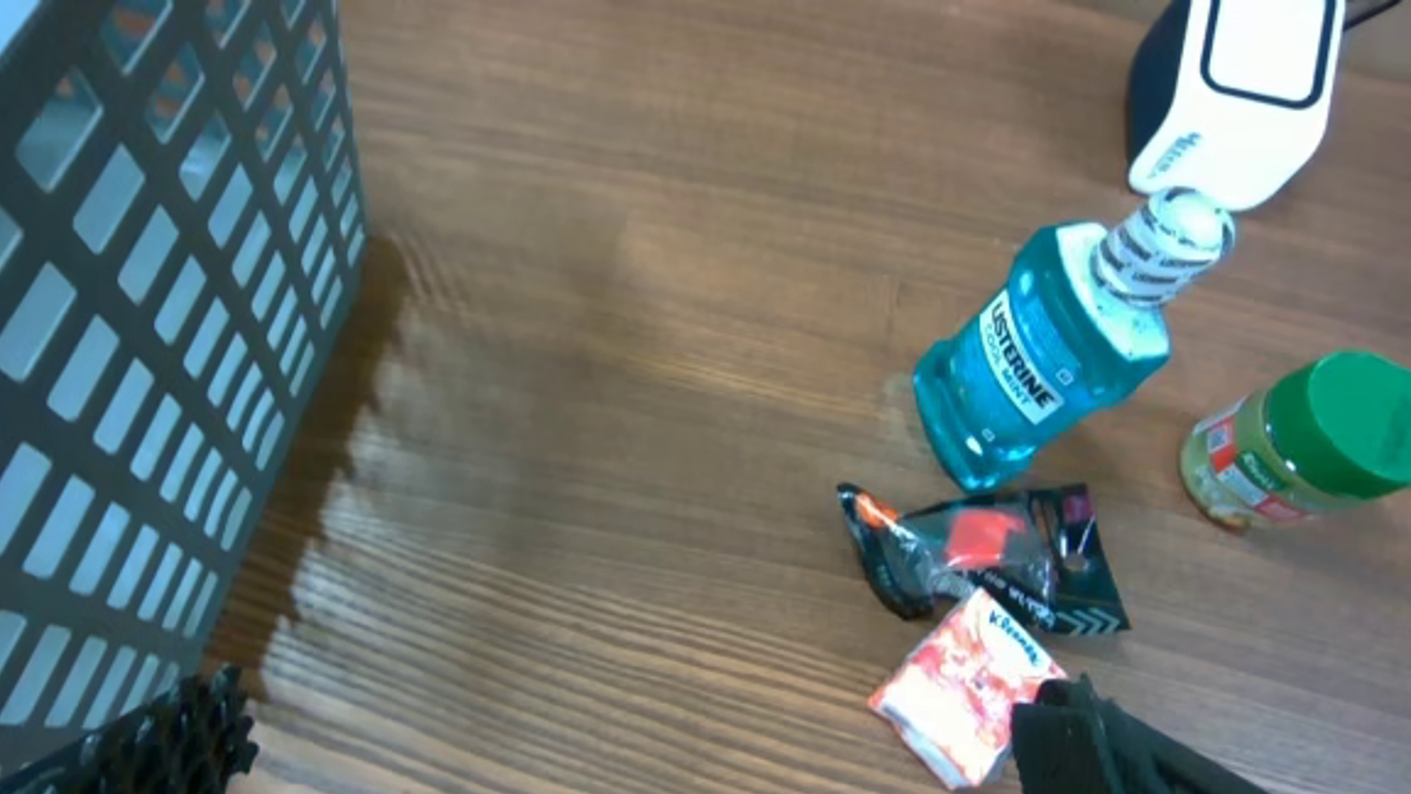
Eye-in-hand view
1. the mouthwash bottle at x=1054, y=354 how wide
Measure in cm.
roughly 6.6 centimeters
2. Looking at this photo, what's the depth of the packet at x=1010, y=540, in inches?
roughly 14.9 inches
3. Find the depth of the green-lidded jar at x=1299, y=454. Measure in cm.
roughly 35.8 centimeters
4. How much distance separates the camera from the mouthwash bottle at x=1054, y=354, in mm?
roughly 319 millimeters
